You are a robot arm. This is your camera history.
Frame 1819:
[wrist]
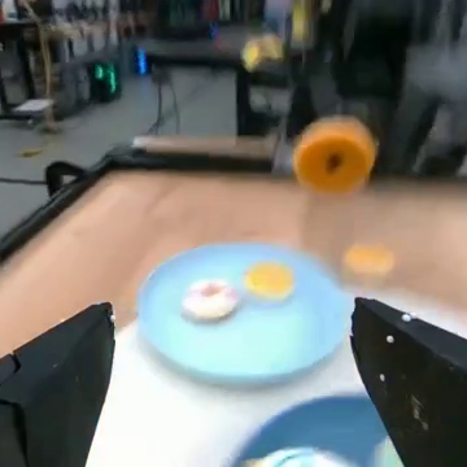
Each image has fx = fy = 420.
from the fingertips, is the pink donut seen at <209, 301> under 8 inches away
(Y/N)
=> N.
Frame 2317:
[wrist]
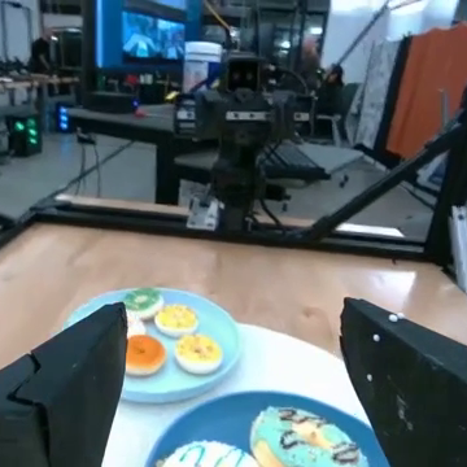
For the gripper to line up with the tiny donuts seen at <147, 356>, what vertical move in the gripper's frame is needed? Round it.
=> Shift 8 inches down to line up.
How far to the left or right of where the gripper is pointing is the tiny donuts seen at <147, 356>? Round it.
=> 2 inches left, approximately.
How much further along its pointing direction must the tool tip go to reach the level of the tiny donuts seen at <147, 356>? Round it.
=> 10 inches along the approach axis.
